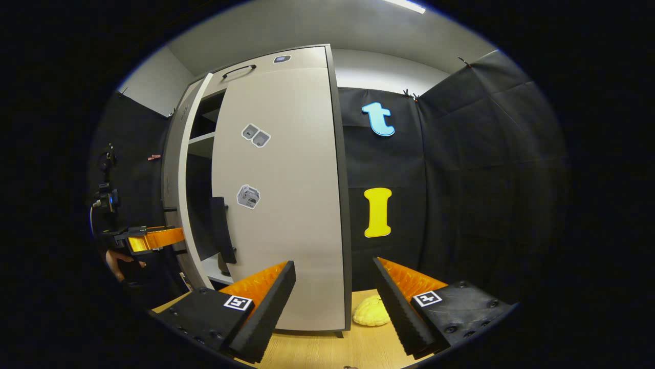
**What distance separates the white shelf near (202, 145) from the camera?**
~376mm

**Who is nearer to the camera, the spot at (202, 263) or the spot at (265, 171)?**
the spot at (265, 171)

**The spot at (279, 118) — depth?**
~278mm

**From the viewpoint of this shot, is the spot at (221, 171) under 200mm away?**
no

